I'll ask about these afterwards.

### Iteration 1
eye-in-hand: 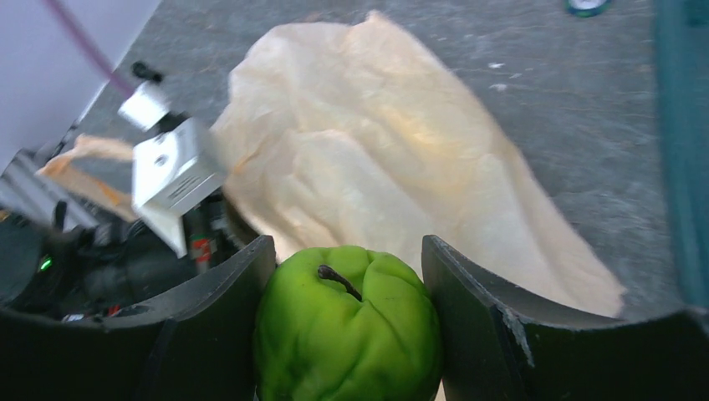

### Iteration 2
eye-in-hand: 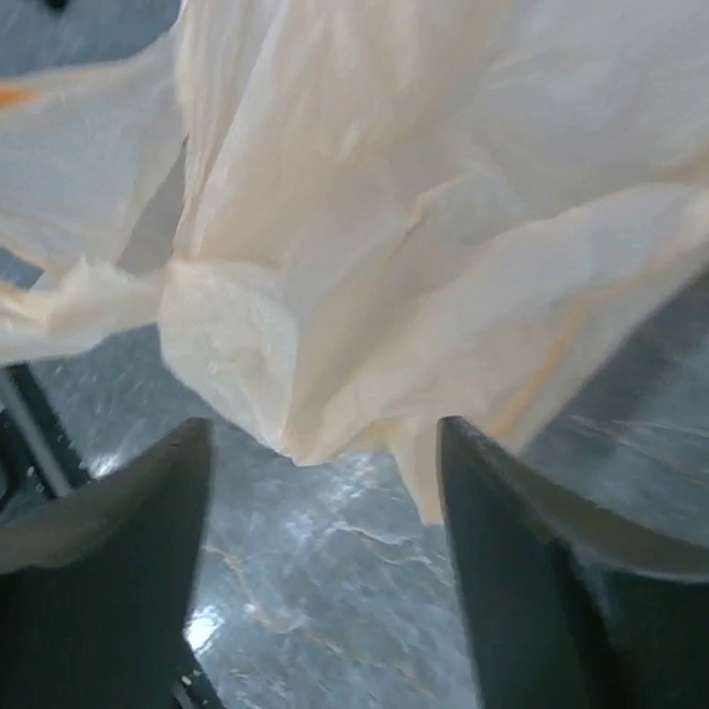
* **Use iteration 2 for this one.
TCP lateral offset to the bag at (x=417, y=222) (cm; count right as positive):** 2.8
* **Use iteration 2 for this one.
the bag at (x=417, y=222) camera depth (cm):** 19.5
